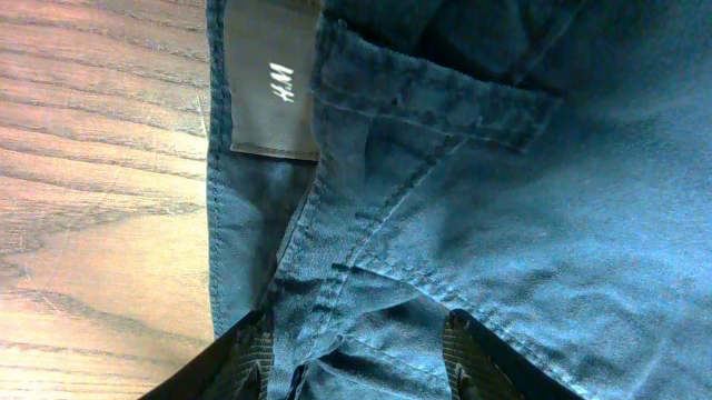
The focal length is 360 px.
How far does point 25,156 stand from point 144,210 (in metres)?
0.04

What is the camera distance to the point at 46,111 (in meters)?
0.10

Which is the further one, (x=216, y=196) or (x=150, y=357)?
(x=150, y=357)

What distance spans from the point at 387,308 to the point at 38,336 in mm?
141

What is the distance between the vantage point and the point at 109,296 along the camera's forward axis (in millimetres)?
135

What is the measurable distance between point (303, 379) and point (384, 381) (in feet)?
0.10

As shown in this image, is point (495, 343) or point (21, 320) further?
point (21, 320)

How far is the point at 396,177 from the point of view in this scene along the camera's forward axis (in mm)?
83

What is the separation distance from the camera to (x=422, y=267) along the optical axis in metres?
0.11

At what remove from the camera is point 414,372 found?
128mm

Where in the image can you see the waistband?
(434, 93)

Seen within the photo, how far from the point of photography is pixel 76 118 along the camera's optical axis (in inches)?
4.01

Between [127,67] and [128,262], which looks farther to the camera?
[128,262]

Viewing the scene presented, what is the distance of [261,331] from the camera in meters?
0.09

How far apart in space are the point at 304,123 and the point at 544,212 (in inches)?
2.70

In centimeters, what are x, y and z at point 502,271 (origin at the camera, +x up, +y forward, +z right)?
(-2.1, 10.8, 4.3)

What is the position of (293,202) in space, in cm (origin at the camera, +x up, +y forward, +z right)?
(-0.1, 11.0, -2.0)

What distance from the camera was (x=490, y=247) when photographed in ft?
0.34
